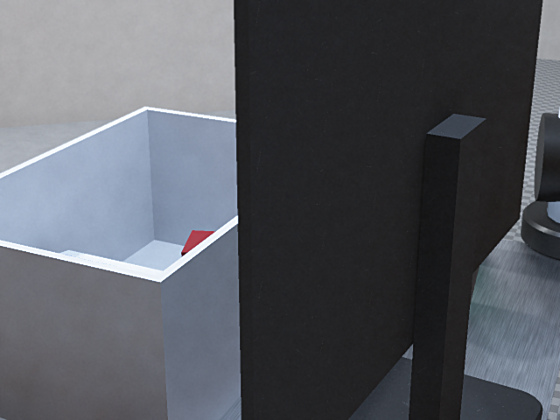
Q: Compute the depth of the surface at (129, 229) in camera coordinates. Answer in millimeters. Tell me briefly.
A: About 1105 mm.
Q: Length of the straight line joining the surface at (199, 10) and the surface at (531, 76)? Answer in millimeters. Tell me briefly.
A: My estimate is 3092 mm.
Q: Estimate the distance from the camera to the surface at (199, 10). Answer in millimeters. Tell me briefly.
A: Its depth is about 3842 mm.
Q: Which of these is closer to the viewer: the surface at (531, 76) or the surface at (226, 81)? Tell me briefly.
A: It looks like the surface at (531, 76) is nearer.
